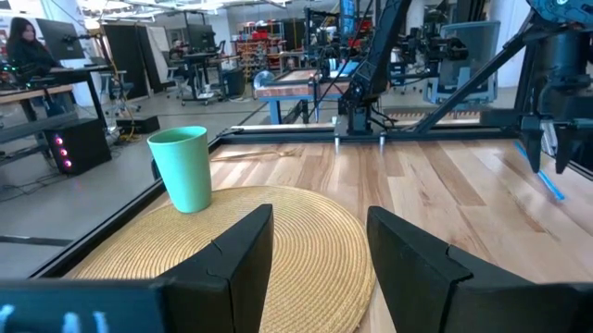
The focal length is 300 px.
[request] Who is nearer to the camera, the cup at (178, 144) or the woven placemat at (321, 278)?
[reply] That's the woven placemat.
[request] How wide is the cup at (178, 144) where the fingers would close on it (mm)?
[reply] Close to 70mm.
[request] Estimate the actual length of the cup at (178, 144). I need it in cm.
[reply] I make the cup at (178, 144) about 13.5cm.
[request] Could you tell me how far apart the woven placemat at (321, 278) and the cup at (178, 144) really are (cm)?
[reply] Best guess: 26.2cm.
